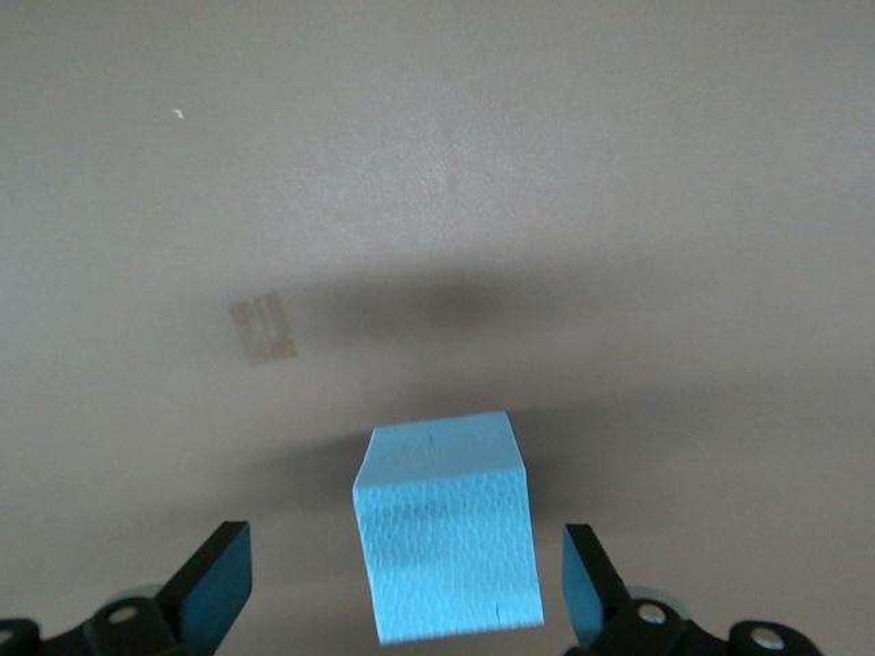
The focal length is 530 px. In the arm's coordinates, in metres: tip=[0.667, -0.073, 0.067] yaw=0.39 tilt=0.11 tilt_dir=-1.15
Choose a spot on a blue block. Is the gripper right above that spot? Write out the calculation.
Blue block: at (439, 491)
Going straight down, the gripper lands at: (411, 500)
Gap right in the picture ≈ 0.010 m
Gap up in the picture ≈ 0.003 m
Picture right, in the arm's axes = (cos(yaw), sin(yaw)) = (cos(0.39), sin(0.39)) = (0.925, 0.380)
Picture up, in the arm's axes = (-sin(yaw), cos(yaw)) = (-0.380, 0.925)
Move = gap right * picture right + gap up * picture up = 0.010 * (0.925, 0.380) + 0.003 * (-0.380, 0.925) = (0.008, 0.007) m
New position = tip + move = (0.667, -0.073) + (0.008, 0.007) = (0.675, -0.066) m
Distance to move = sqrt(0.008^2 + 0.007^2) = 0.011 m
Lined up (within 0.02 m)? 0.011 < 0.02, so yes
